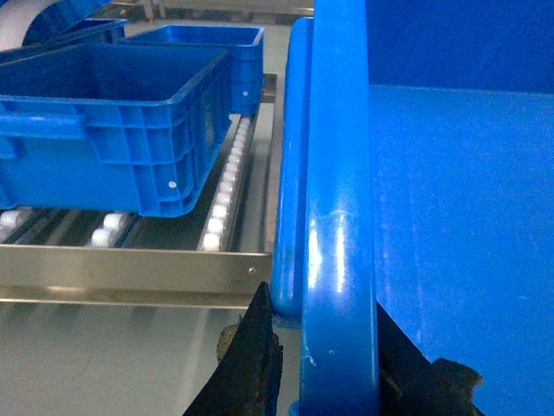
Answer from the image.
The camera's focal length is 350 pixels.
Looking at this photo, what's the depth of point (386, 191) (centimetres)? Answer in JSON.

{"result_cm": 25.9}

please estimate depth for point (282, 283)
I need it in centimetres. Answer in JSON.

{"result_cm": 8.3}

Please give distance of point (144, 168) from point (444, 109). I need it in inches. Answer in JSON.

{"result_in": 13.8}

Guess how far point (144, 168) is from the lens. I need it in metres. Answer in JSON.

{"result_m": 0.447}

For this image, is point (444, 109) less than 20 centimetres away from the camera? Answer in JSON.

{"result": false}

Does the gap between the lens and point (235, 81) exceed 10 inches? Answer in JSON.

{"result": true}

